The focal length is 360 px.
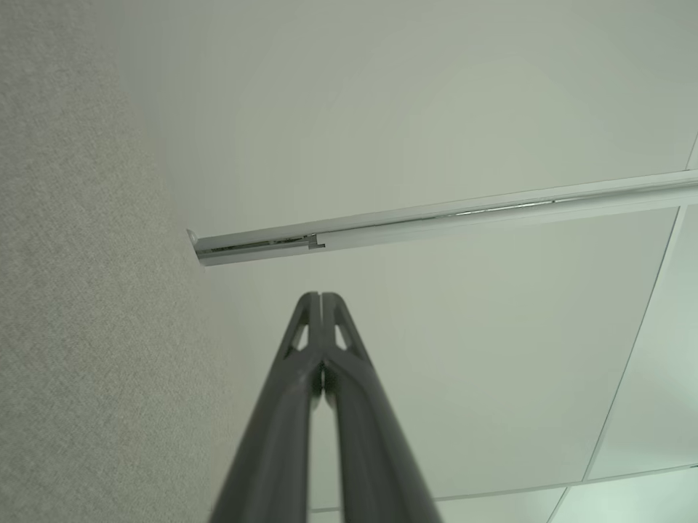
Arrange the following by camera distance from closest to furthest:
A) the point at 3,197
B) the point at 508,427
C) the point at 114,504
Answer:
1. the point at 3,197
2. the point at 114,504
3. the point at 508,427

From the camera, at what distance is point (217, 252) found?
0.73 meters

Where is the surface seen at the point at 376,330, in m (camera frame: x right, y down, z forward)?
(0.065, 0.164, 0.837)

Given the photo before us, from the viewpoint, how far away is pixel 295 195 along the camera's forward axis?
68.5 cm

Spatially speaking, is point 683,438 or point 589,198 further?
point 683,438

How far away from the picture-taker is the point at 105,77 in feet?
0.94

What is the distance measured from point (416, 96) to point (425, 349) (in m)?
0.56

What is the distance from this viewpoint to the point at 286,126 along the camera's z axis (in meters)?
0.63

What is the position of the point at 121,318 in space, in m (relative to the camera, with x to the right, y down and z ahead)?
(-0.158, 0.040, 0.235)

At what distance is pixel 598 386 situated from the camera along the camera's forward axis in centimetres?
97.9

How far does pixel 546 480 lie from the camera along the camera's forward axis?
45.65 inches

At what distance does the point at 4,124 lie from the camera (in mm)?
170

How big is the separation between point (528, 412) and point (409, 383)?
0.38 m

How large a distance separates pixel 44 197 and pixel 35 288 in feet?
0.18

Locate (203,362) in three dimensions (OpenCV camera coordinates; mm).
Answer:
(-156, 109, 368)

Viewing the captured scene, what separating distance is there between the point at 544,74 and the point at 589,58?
0.08 meters

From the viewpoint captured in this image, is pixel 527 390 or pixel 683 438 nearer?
pixel 527 390

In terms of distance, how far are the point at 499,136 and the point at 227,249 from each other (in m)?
0.57

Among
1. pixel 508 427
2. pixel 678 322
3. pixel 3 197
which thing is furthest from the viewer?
pixel 508 427

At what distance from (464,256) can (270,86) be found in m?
0.50

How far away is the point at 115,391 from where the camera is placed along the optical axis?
0.21 m

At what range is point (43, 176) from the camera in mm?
191

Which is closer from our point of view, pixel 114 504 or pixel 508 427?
pixel 114 504
